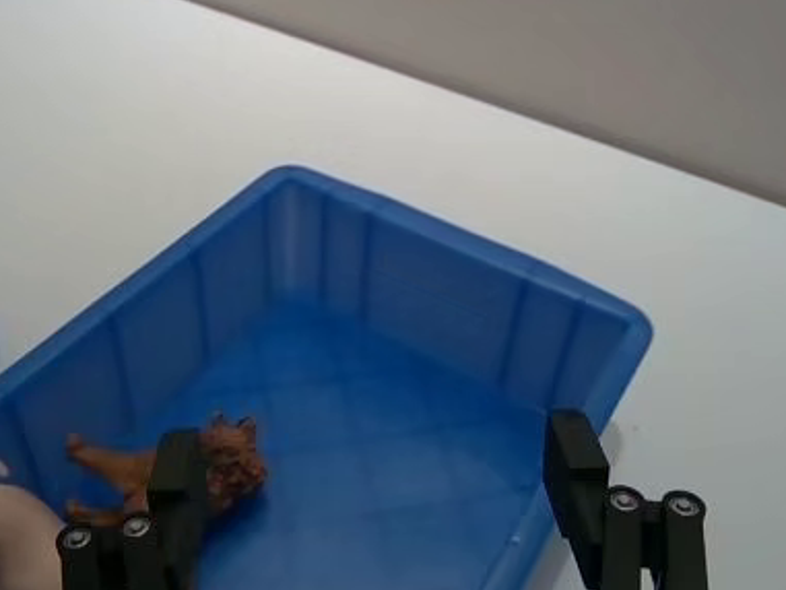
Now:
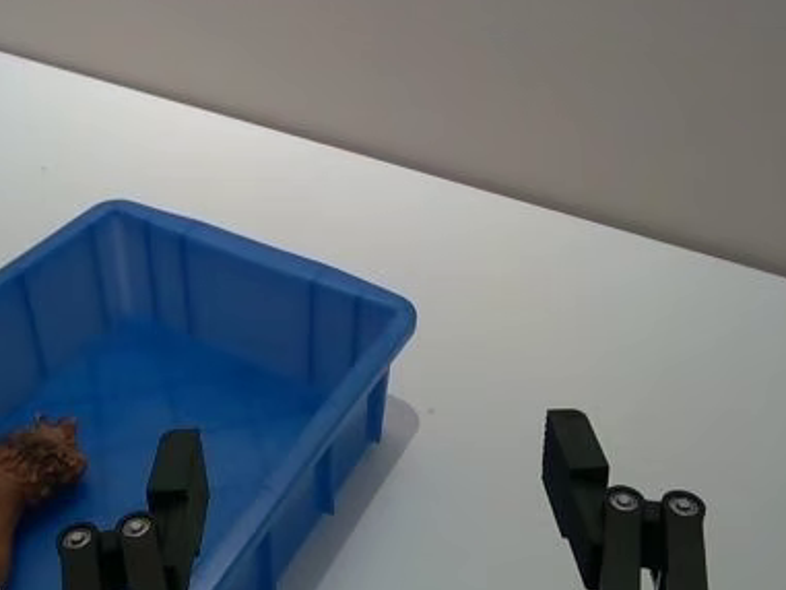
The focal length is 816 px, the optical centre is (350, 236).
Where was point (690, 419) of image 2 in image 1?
out of view
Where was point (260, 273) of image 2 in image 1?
[461, 263]
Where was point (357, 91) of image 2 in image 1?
[530, 46]
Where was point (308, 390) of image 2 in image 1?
[497, 394]
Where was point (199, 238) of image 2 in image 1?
[389, 217]
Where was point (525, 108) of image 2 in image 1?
[731, 76]
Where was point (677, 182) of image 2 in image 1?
out of view
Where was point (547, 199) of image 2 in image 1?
[742, 180]
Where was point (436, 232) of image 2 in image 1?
[619, 212]
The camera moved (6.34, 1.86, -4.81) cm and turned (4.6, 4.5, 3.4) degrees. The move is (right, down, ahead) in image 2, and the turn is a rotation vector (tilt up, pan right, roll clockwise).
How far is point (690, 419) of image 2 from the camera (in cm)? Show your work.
Match in image 1: out of view, so can't triangulate
Depth by eye ≈ 40.5 cm
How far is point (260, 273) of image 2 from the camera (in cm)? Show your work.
Match in image 1: (461, 263)
Lens distortion: small
Corrected for the turn = (461, 263) rotated by (-4.6, -4.5, -3.4) degrees = (400, 324)
Shift in x = 400 - 260 = 140 px
Pixels from centre = 400 - 350 = 50 px
Depth = (focal length * move right - pixels from centre * move ahead) / shift = (816 * 6.34 - 50 * (-4.81)) / 140 = (5173.44 - (-240.5)) / 140 = 5413.94 / 140 = 38.7 cm
